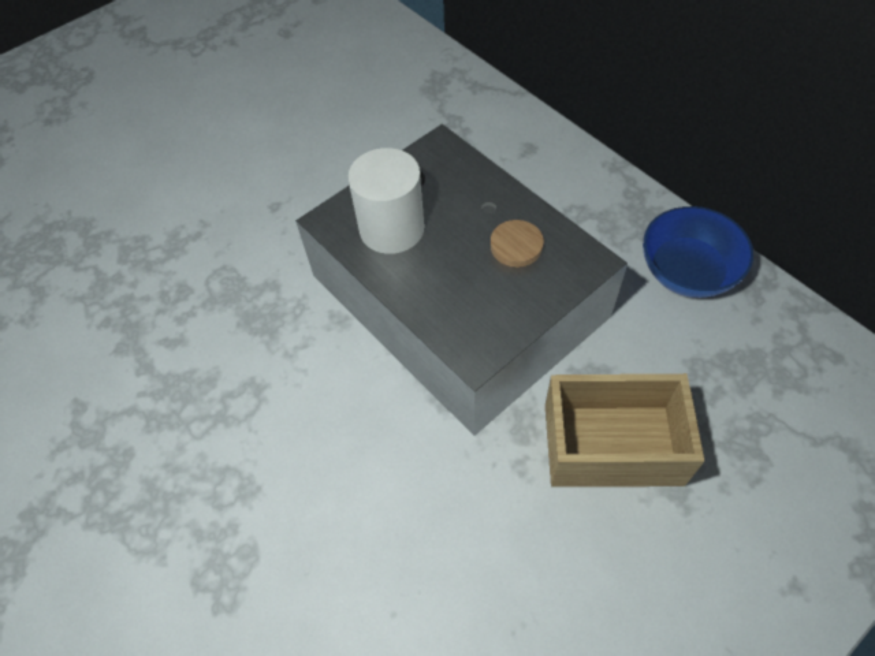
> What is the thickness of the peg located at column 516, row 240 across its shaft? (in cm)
Roughly 4 cm
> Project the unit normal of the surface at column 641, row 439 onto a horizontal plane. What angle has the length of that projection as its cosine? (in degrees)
Roughly 90°
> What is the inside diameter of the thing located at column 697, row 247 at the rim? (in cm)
Roughly 9 cm
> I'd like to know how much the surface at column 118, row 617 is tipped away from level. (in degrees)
Roughly 0°
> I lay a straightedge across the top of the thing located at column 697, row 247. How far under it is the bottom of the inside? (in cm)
Roughly 3 cm
